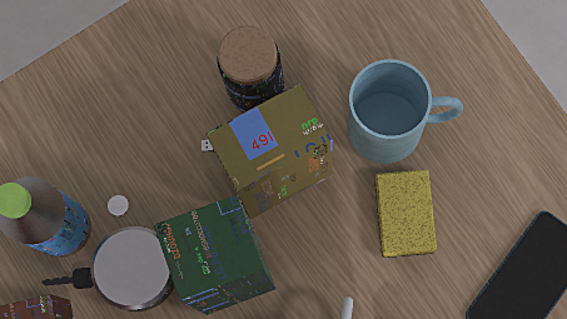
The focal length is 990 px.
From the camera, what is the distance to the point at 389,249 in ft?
3.29

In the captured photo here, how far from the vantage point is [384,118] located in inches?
41.55

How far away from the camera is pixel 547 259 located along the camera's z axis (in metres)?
1.01

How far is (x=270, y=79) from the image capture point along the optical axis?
3.175ft

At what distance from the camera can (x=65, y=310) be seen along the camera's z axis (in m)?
1.00

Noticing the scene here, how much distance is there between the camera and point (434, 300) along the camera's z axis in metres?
1.01
